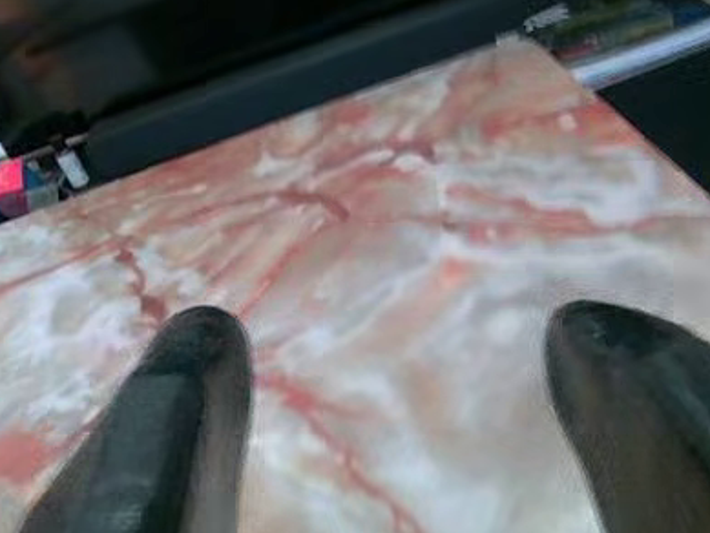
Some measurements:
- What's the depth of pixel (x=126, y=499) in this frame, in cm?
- The camera is 5.9 cm from pixel (x=126, y=499).
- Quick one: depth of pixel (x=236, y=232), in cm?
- I'd estimate 54.5 cm.
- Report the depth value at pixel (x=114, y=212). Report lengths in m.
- Roughly 0.660 m from the viewpoint.
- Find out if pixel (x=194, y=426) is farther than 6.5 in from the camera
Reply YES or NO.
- NO.
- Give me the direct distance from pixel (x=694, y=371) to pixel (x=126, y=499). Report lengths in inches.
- Estimated: 2.2 in.
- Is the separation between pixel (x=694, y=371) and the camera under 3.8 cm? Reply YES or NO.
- NO.
